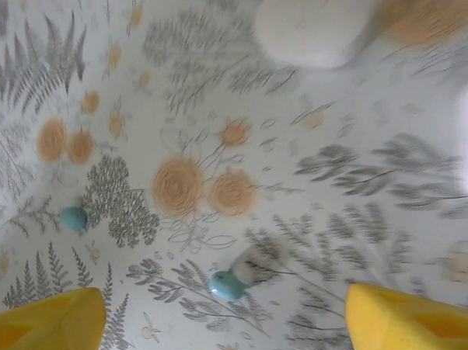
> Toward which side of the frame must the white pebble-like case at (320, 34) be moved to get to the tiny pale-blue earbud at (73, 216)? Say left or right.
Left.
> Which way in the image, up or down, should the robot move the tiny pale-blue earbud to put it at the white pebble-like case at (320, 34)?
Up.
> Imagine the robot picked up the white pebble-like case at (320, 34) and placed it at the tiny pale-blue earbud. Would it have moved the object closer to the camera or farther from the camera?
Farther.
